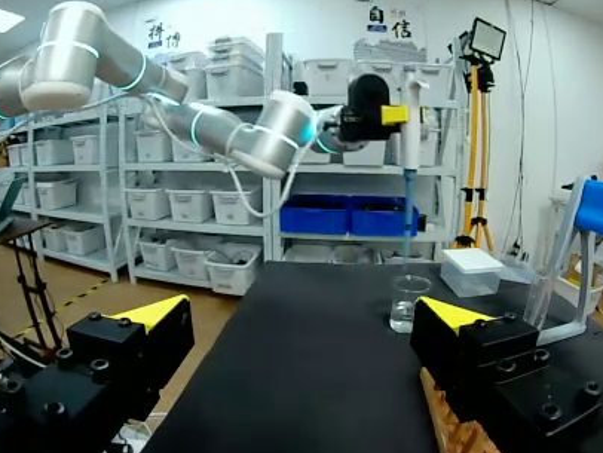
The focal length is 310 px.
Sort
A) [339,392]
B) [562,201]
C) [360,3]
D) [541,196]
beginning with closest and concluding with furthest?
[339,392], [562,201], [360,3], [541,196]

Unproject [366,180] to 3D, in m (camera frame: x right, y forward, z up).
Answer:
(0.501, 2.377, 0.353)

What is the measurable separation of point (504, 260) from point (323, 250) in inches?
63.15

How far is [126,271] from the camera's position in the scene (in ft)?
8.143

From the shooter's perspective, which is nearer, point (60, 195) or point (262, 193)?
point (262, 193)

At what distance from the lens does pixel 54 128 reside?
2.637 meters

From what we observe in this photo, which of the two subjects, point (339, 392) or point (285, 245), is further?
point (285, 245)

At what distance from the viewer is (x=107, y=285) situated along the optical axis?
7.134 feet

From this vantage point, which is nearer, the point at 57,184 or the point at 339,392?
the point at 339,392

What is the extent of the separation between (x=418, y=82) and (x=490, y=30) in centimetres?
156.7

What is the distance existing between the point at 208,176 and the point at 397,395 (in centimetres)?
232.3

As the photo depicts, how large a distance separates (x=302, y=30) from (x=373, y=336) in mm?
2417

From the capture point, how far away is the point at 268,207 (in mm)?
1983

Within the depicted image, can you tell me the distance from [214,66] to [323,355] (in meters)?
1.931

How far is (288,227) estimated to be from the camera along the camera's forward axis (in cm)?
194.2

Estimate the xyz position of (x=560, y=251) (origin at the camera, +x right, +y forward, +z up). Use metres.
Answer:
(0.371, 0.336, -0.049)

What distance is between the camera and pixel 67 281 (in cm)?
212.8

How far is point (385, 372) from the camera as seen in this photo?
389 mm

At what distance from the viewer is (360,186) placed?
2394 mm

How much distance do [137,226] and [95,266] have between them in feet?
1.839

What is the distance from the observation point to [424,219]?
193.0cm

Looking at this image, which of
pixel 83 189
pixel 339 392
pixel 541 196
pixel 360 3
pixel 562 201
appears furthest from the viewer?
pixel 83 189

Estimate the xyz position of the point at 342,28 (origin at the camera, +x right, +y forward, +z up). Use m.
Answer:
(0.325, 2.114, 1.555)
